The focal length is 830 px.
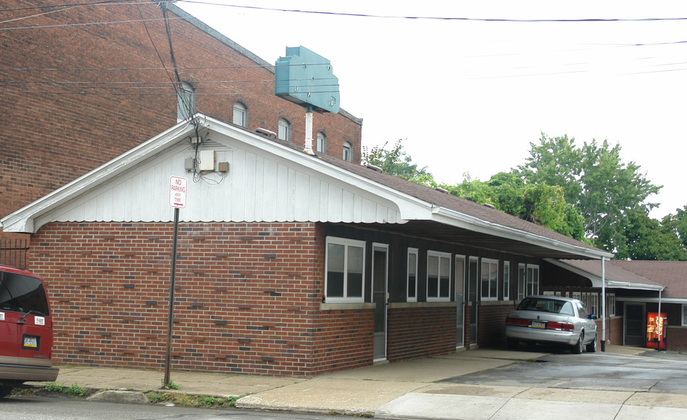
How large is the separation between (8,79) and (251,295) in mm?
7853

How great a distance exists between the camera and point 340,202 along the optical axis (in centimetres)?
1417

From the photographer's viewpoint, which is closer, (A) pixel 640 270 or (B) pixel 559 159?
(A) pixel 640 270

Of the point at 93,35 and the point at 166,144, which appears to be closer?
the point at 166,144

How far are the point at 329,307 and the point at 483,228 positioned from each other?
10.2 ft

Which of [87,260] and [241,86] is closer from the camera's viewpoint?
[87,260]

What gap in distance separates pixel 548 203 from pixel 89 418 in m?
45.3

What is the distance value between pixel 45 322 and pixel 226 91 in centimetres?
1641

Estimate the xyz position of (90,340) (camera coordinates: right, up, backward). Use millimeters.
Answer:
(-4724, -2441, -15685)

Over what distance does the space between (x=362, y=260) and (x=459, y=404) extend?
516 centimetres

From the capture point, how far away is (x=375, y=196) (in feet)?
45.7

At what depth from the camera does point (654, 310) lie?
140 feet

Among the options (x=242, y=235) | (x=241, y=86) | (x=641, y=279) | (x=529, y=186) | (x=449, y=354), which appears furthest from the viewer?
(x=529, y=186)

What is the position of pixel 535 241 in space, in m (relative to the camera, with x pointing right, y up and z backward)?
(4.20, -0.68, -18.14)

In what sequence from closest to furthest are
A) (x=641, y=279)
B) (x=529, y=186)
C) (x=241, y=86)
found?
(x=241, y=86) → (x=641, y=279) → (x=529, y=186)

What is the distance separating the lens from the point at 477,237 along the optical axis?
60.6ft

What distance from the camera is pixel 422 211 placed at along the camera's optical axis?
43.6 ft

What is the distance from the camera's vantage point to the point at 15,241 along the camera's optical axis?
17.9m

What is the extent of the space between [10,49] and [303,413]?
1157 cm

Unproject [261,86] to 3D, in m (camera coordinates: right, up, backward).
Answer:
(-2.91, 4.40, -29.81)

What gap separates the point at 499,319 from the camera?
24.7 metres

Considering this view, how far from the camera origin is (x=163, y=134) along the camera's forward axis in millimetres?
14960

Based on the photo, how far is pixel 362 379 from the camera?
1391 cm
